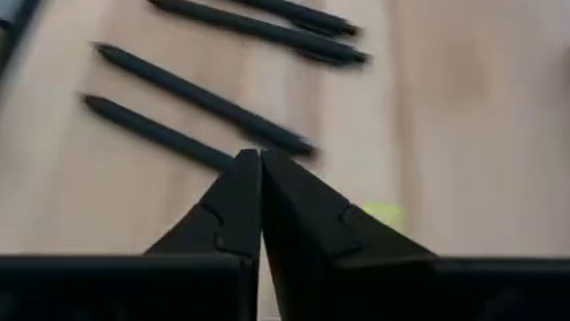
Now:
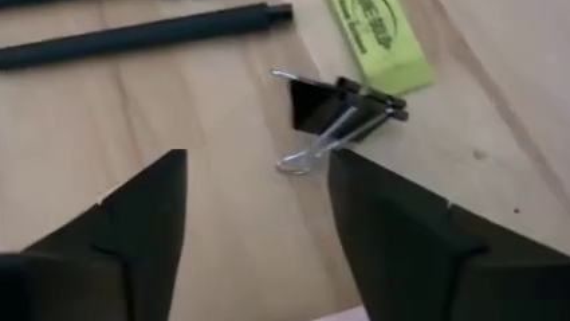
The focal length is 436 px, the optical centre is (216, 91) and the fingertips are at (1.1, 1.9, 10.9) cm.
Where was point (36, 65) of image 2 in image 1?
[124, 127]
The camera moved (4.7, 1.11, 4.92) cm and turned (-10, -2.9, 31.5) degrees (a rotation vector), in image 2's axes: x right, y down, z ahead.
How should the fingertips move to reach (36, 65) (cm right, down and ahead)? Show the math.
Match in image 1: (124, 127)
Lens distortion: small
Without the rotation = (124, 127) rotated by (10, 2.9, -31.5) degrees = (158, 91)
Disparity in x = 158 - 36 = 122 px
Pixels from centre = 158 - 216 = -58 px
Depth = (focal length * move right - pixels from centre * move ahead) / disparity = (436 * 4.7 - (-58) * 4.92) / 122 = (2049.2 - (-285.36)) / 122 = 2334.56 / 122 = 19.1 cm
Right of the camera = (x - centre x) * depth / focal length = (36 - 216) * 19.1 / 436 = -7.9 cm
Down from the camera = (y - centre y) * depth / focal length = (65 - 91) * 19.1 / 436 = -1.1 cm
From the fingertips = (right, down, depth) - fingertips = (-7.9, -1.1, 19.1) - (1.1, 1.9, 10.9) = (-9.0, -3.0, 8.2) cm
Would the fingertips close on that exact spot? no
